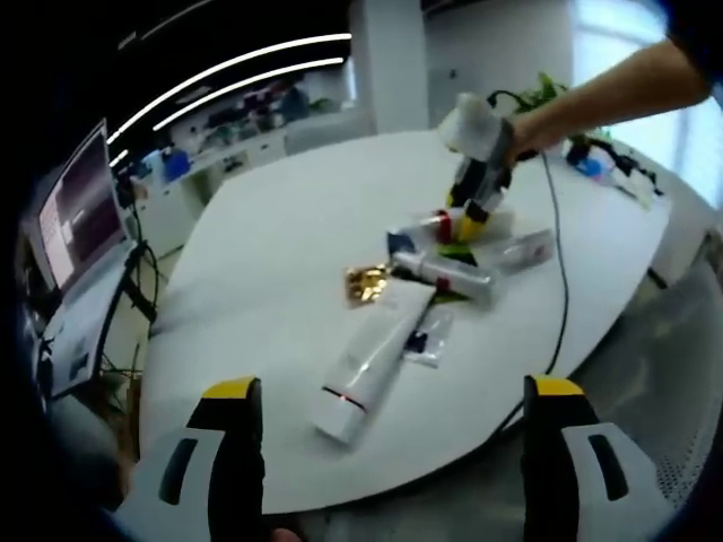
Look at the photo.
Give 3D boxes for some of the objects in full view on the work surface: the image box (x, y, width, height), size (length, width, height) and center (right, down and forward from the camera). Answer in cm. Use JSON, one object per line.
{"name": "white squeeze tube", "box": [314, 278, 121, 166], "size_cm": [18.2, 5.0, 3.0], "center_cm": [1.4, 7.5, 21.7]}

